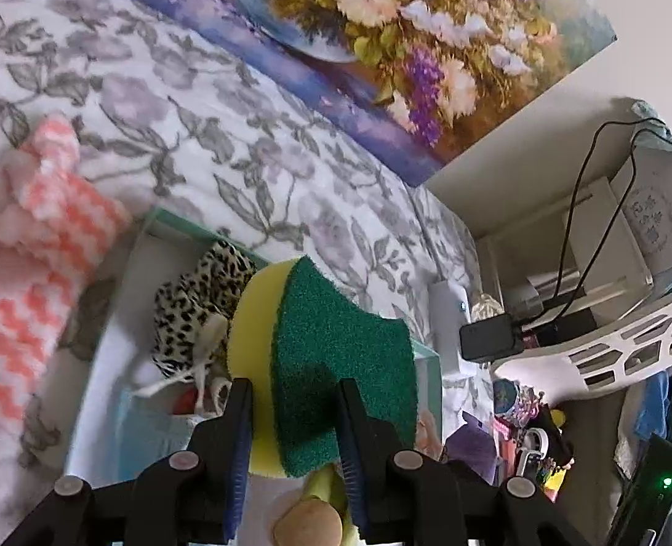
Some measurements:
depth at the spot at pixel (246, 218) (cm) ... 29
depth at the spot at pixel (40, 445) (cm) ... 13
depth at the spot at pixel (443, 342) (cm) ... 42
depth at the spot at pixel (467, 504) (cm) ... 7
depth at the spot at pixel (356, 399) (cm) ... 10
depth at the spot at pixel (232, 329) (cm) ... 13
